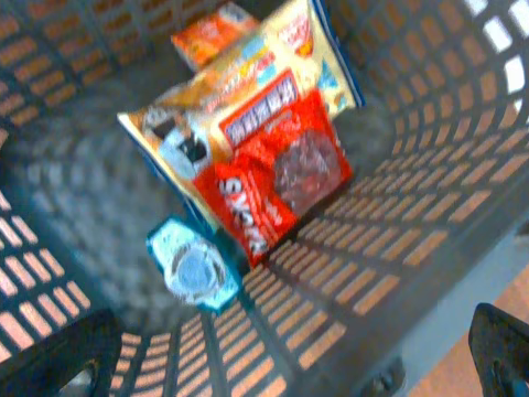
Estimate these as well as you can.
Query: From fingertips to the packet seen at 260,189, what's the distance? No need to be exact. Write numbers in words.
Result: two hundred thirty-two millimetres
